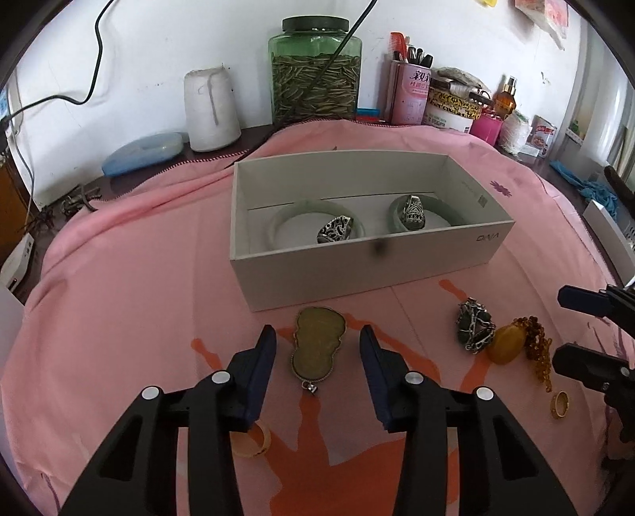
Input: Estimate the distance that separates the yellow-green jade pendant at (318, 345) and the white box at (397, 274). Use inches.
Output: 2.4
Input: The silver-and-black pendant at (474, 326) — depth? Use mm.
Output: 121
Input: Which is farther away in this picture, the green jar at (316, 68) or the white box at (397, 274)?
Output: green jar
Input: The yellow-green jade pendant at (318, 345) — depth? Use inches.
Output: 4.9
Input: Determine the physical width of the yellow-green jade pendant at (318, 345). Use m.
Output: 0.023
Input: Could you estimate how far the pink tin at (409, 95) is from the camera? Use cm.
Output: 28.4
